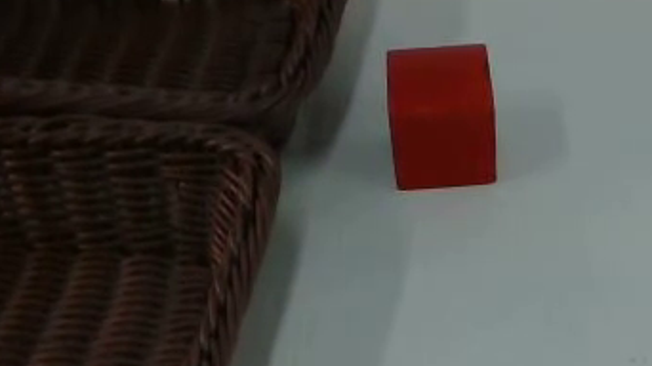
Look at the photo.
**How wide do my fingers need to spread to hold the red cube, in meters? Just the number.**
0.05

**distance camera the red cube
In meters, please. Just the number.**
0.54

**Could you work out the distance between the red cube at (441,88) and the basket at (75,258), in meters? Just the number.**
0.19

